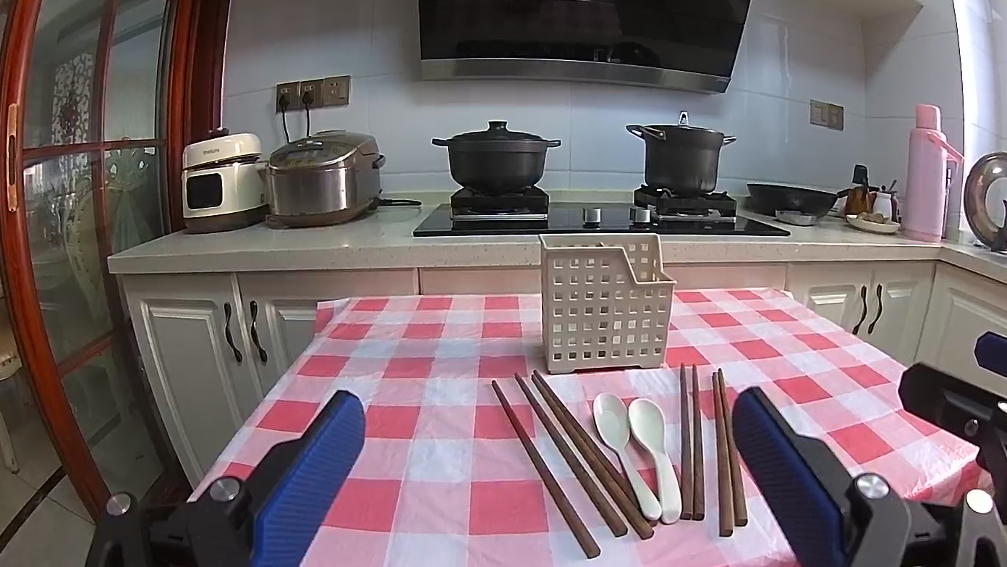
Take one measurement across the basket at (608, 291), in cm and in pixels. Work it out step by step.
Physical size ≈ 14.6 cm
Edges: (542, 304), (671, 302)
Apparent size = √((671 − 542)² + (304 − 302)²) = 129 px
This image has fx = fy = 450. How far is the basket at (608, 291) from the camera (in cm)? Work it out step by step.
Distance from the camera = focal length × physical size / apparent size = 450 × 14.6 / 129 = 50.9 cm
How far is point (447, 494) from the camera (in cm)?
30.6
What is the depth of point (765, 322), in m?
0.651
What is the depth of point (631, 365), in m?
0.510
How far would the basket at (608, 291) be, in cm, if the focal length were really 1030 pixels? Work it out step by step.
Distance from the camera = focal length × physical size / apparent size = 1030 × 14.6 / 129 = 116.6 cm
